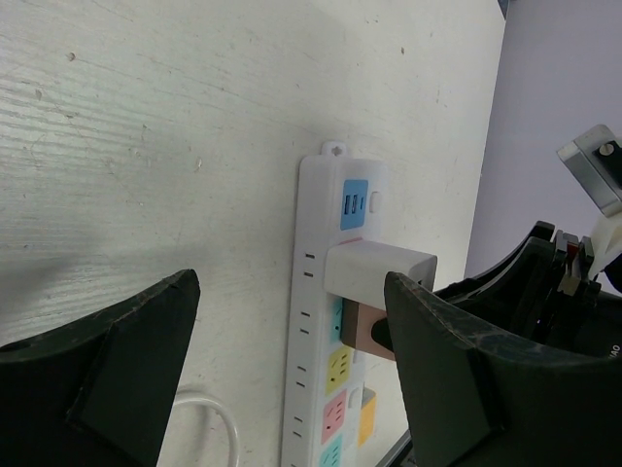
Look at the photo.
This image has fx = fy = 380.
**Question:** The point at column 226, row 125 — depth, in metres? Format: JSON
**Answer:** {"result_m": 0.204}

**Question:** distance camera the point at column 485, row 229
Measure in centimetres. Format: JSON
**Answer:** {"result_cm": 71.1}

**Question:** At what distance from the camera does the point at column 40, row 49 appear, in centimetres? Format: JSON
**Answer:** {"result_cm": 13.2}

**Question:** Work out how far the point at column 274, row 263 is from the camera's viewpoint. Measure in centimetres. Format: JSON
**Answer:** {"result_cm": 25.6}

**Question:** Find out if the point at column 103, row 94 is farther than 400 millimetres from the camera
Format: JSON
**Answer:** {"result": false}

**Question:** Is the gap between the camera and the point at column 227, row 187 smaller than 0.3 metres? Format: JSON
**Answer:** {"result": true}

